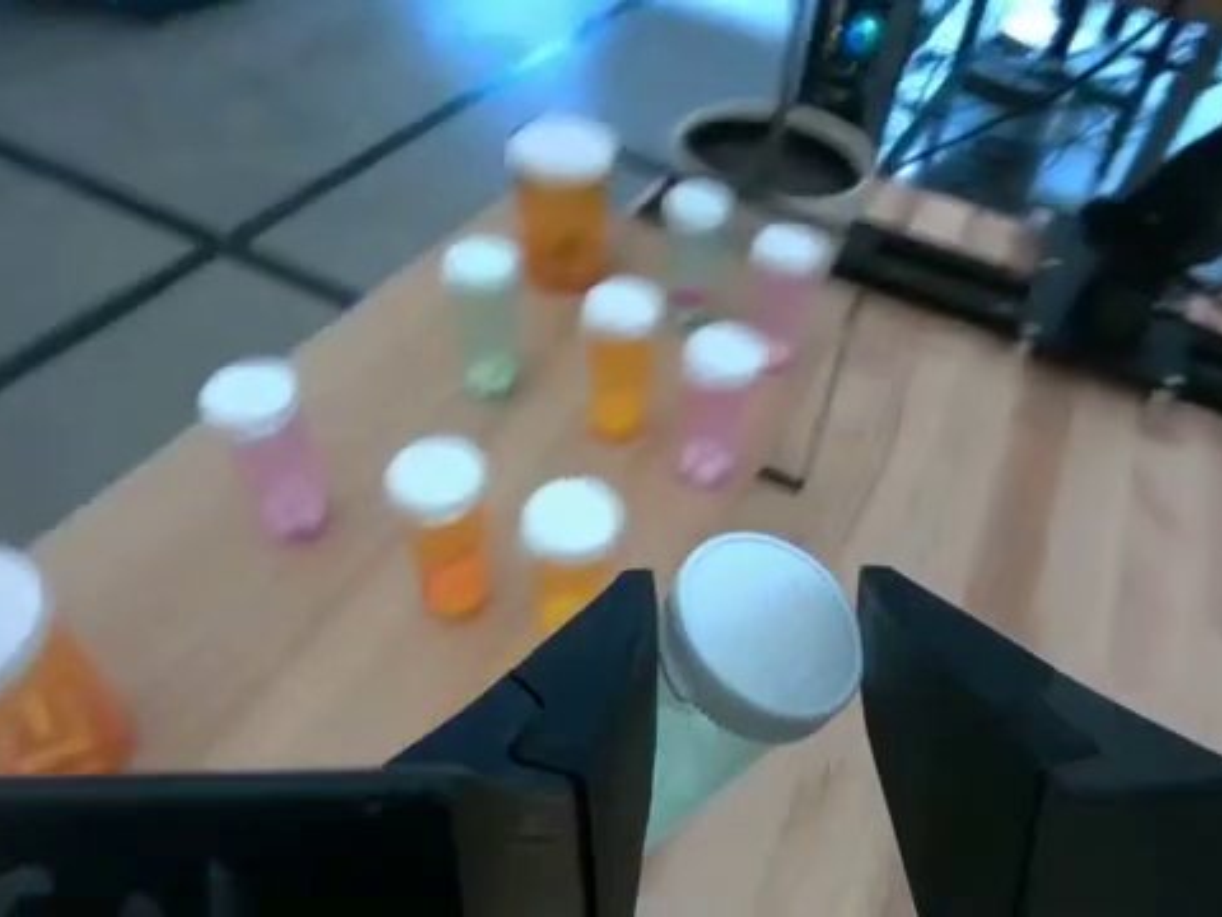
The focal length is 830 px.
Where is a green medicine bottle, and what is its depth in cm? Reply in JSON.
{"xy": [482, 255], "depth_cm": 30.9}
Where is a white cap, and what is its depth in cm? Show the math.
Location: (759, 627)
Endpoints: (677, 575), (846, 702)
Size in pixels = sqrt((846 - 677)**2 + (702 - 575)**2) = 211 px
True size ~ 2.5 cm
Depth = focal length * true size / size in pixels = 830 * 2.5 / 211 = 9.8 cm
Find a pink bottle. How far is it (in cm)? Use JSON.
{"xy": [250, 393], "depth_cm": 25.0}
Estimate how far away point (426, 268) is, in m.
0.402
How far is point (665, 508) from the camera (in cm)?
31.3
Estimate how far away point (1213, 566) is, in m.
0.519
